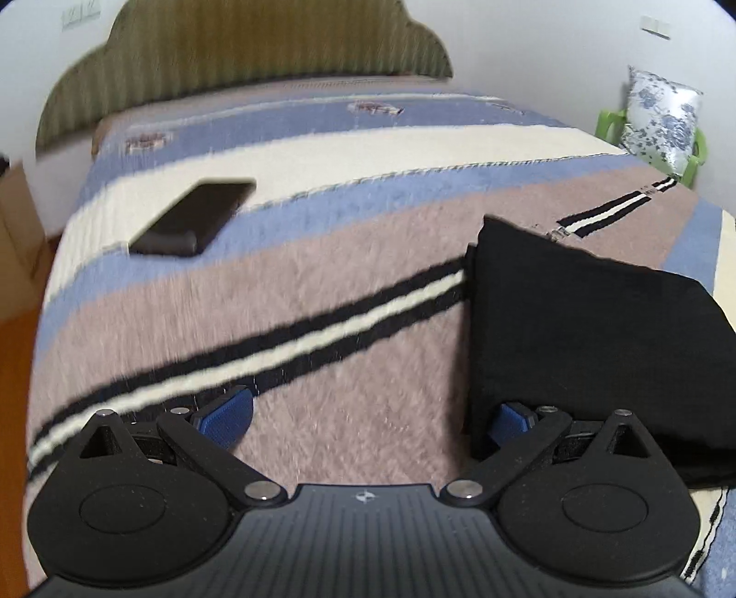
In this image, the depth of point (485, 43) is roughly one hundred sixty-three centimetres.
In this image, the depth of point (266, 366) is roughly seventeen centimetres.
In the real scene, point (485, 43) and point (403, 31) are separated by sixty-seven centimetres, point to point.
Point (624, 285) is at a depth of twenty centimetres.
